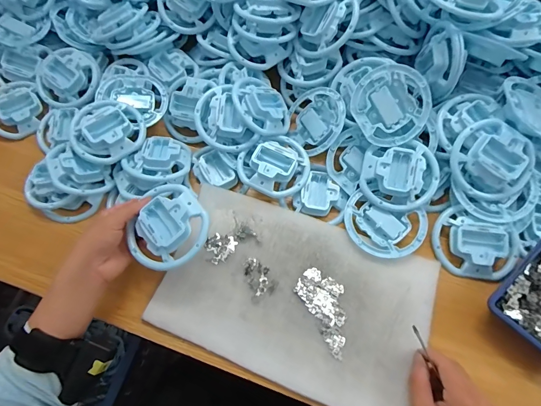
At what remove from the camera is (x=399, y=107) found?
0.47 metres

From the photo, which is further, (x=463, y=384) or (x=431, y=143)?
(x=431, y=143)

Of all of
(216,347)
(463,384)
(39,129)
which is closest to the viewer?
(463,384)

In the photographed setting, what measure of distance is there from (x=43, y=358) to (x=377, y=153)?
479 millimetres

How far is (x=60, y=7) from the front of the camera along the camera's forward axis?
56.6 centimetres

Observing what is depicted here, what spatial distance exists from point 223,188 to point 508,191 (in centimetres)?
38.0

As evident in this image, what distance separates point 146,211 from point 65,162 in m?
0.16

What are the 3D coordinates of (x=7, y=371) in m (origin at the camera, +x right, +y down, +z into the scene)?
(-0.257, 0.164, 0.311)

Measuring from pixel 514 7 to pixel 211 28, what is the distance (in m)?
0.42

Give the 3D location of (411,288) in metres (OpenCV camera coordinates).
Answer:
(0.177, 0.108, 0.436)

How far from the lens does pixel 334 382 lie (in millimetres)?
388

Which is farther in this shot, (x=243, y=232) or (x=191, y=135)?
(x=191, y=135)

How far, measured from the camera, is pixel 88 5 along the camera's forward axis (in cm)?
55.7

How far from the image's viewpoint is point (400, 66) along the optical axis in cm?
45.7

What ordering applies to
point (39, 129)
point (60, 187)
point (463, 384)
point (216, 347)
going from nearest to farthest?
1. point (463, 384)
2. point (216, 347)
3. point (60, 187)
4. point (39, 129)

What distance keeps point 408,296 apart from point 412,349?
0.203ft

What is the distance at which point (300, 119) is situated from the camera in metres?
0.53

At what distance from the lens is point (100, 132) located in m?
0.46

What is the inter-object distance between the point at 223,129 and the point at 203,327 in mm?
268

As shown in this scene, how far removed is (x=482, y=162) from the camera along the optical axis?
1.445ft

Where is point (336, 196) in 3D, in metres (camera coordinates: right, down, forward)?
(0.092, -0.009, 0.480)

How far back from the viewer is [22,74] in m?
0.54

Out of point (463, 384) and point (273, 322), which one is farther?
point (273, 322)
